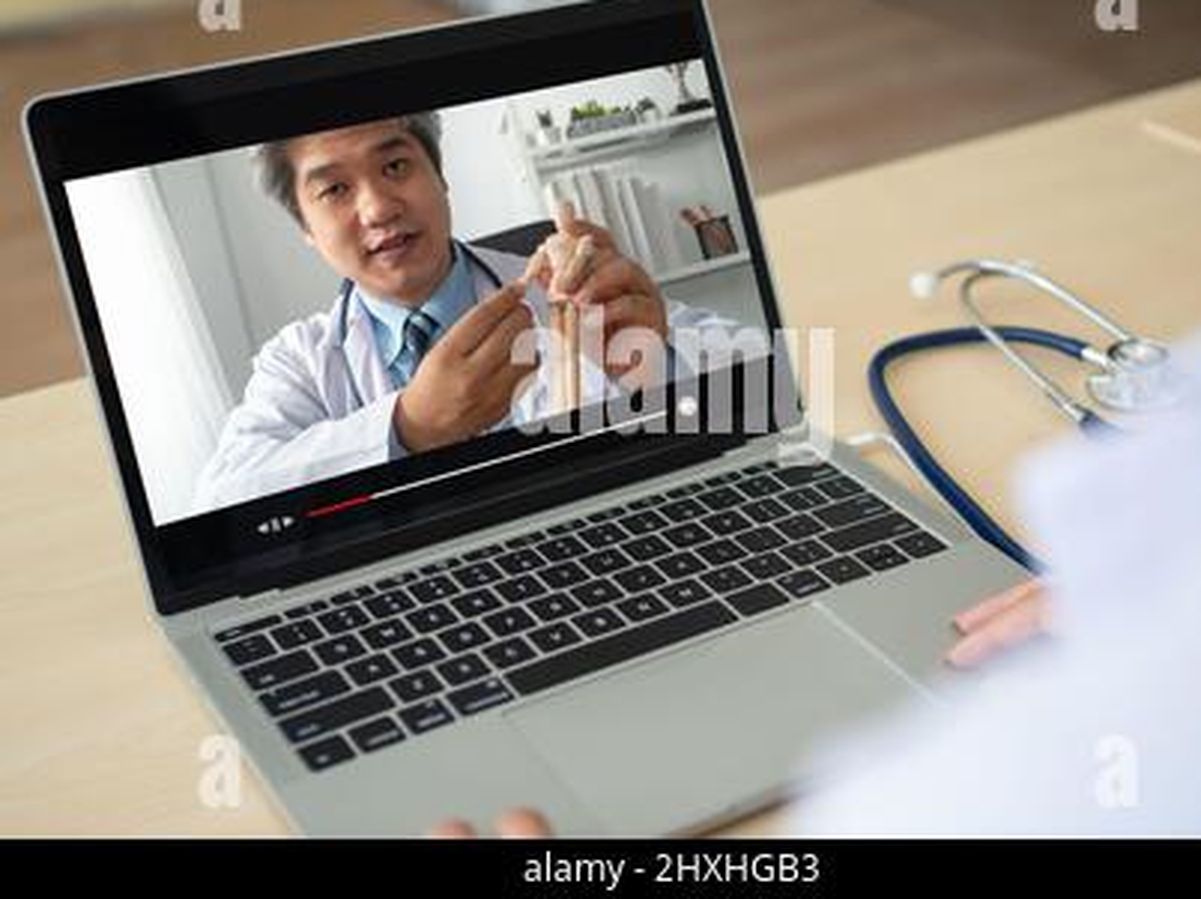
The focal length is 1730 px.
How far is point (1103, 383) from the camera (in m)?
1.199
